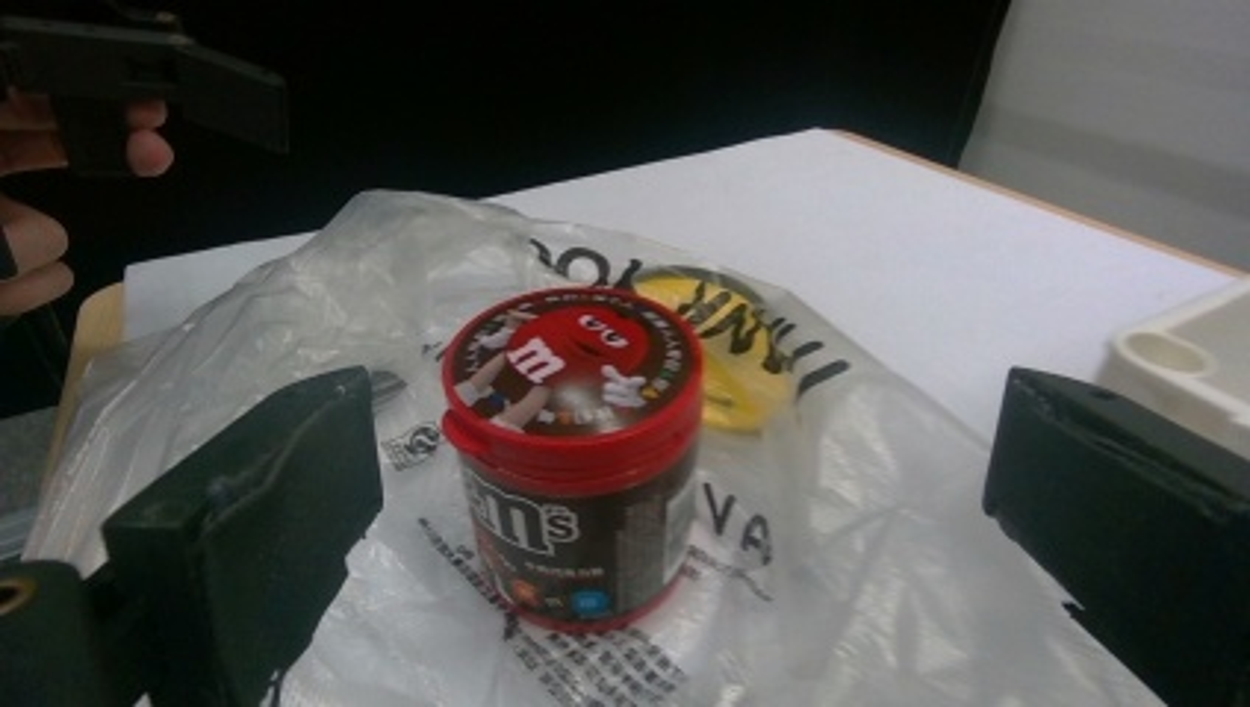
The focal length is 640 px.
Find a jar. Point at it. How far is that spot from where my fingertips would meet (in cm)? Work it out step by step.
Where the fingertips would meet: pixel (674, 390), depth ≈ 11.2 cm
Jar: pixel (570, 443), depth ≈ 13.4 cm
Ahead = object depth - fingertip depth = 13.4 - 11.2 = 2.2 cm
Right of the fingertips ≈ -2.0 cm
Down from the fingertips ≈ 1.2 cm
Total distance = sqrt(ahead^2 + right^2 + down^2) = sqrt(2.2^2 + (-2.0)^2 + 1.2^2) = 3.2 cm
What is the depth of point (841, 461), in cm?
16.4
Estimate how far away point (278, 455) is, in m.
0.061
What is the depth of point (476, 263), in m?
0.287
